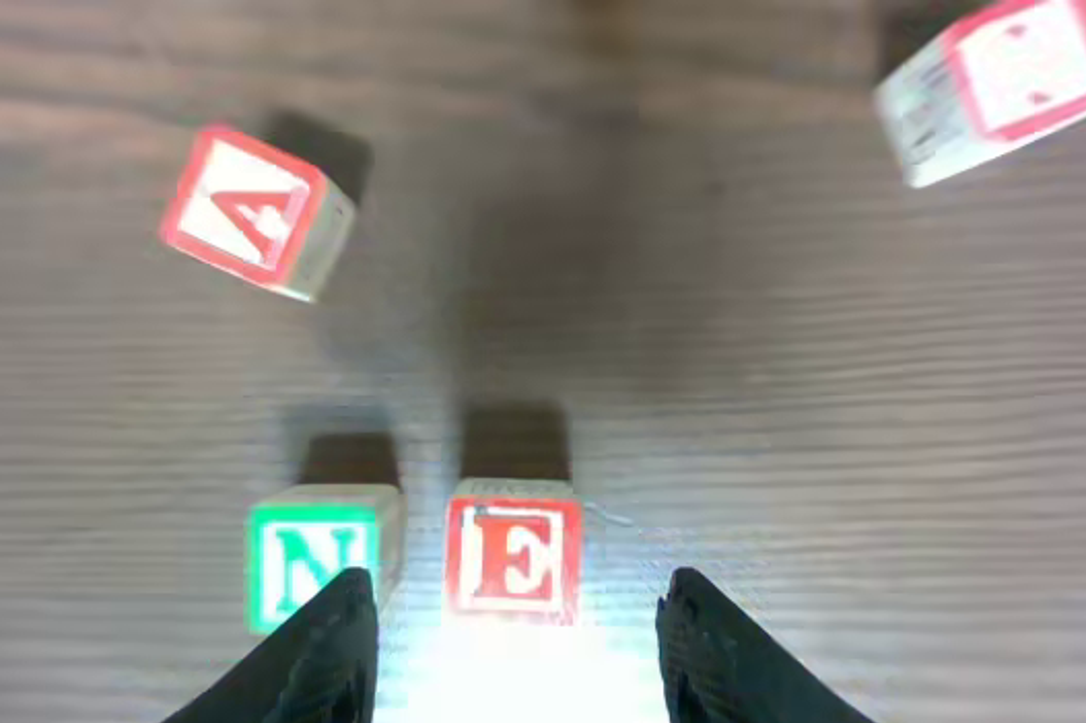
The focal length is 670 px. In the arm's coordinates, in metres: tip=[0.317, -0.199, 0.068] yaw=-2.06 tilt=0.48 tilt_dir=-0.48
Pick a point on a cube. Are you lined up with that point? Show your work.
Cube: pixel (254, 213)
Going straight down, the gripper lands at: (508, 528)
Gap right in the picture ≈ -0.058 m
Gap up in the picture ≈ 0.070 m
Picture right, in the arm's axes = (cos(yaw), sin(yaw)) = (cos(-2.06), sin(-2.06)) = (-0.470, -0.883)
Picture up, in the arm's axes = (-sin(yaw), cos(yaw)) = (0.883, -0.470)
Move = gap right * picture right + gap up * picture up = -0.058 * (-0.470, -0.883) + 0.070 * (0.883, -0.470) = (0.089, 0.018) m
Target = tip + move = (0.317, -0.199) + (0.089, 0.018) = (0.406, -0.181) m
Length of the move = sqrt(0.089^2 + 0.018^2) = 0.091 m
Lined up (within 0.02 m)? 0.091 >= 0.02, so no
